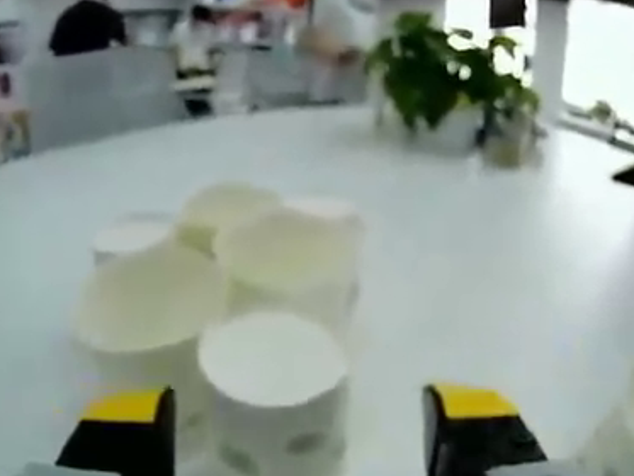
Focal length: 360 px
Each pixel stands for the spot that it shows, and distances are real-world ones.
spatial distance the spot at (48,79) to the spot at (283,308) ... 99.1 cm
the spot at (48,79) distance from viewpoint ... 69.9 cm
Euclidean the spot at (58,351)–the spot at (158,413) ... 18.2 cm
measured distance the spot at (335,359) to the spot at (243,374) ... 3.1 cm
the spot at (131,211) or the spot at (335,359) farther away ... the spot at (131,211)
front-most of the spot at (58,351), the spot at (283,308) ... the spot at (283,308)
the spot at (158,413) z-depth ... 8.5 cm
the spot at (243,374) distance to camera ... 11.0 cm
